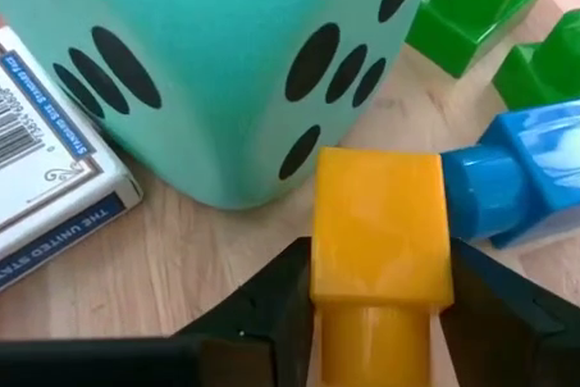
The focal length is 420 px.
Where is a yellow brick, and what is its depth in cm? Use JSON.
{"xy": [379, 223], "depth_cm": 9.2}
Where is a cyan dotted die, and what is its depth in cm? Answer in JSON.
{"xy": [219, 50], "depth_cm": 6.6}
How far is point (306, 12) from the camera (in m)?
0.07
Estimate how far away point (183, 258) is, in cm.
11.5
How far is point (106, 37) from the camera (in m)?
0.07
